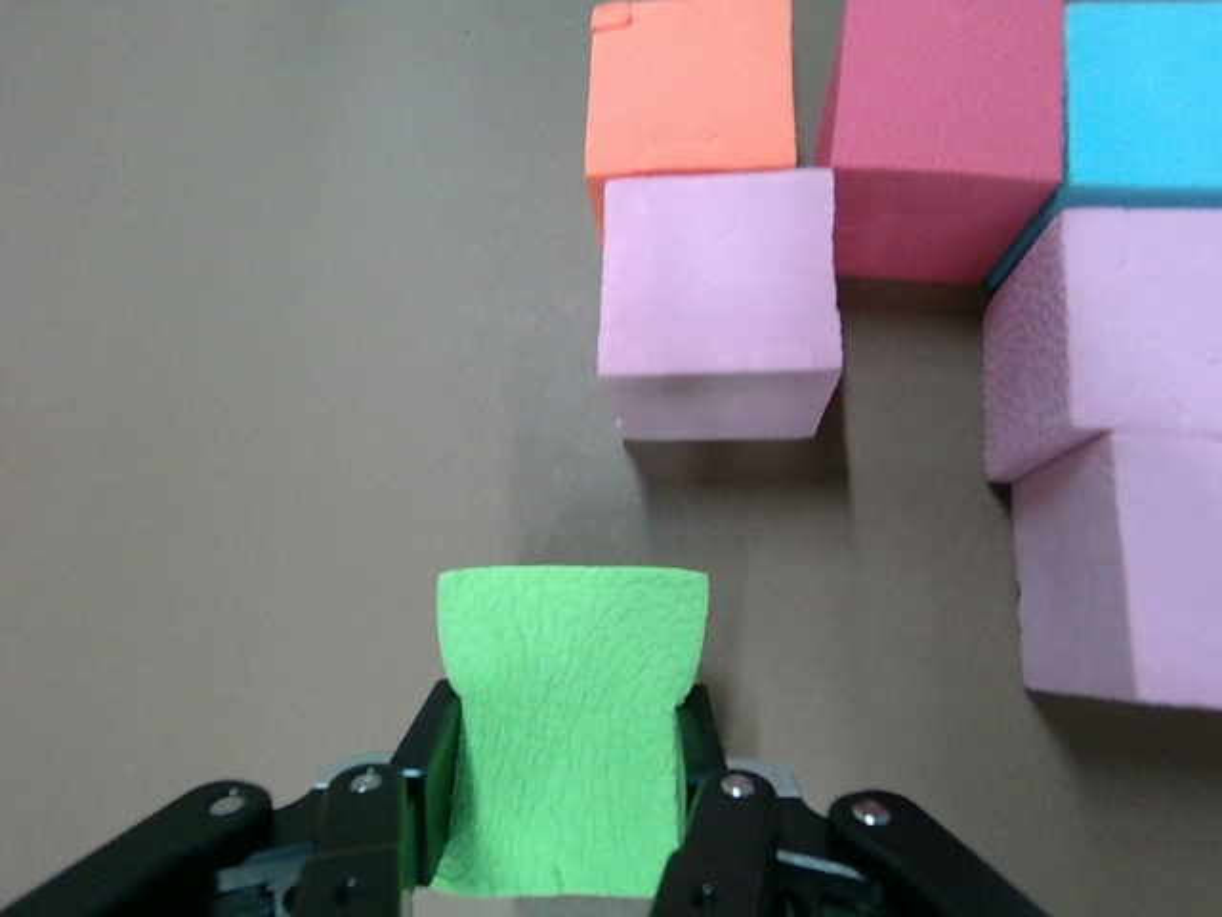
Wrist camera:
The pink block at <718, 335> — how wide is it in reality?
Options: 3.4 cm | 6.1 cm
6.1 cm

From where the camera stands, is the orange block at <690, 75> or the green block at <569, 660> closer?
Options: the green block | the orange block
the green block

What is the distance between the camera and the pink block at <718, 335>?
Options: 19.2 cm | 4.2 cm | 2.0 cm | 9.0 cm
19.2 cm

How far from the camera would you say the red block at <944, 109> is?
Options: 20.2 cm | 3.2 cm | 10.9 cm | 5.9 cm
20.2 cm

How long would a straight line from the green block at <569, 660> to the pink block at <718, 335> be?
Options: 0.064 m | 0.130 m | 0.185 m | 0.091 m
0.091 m

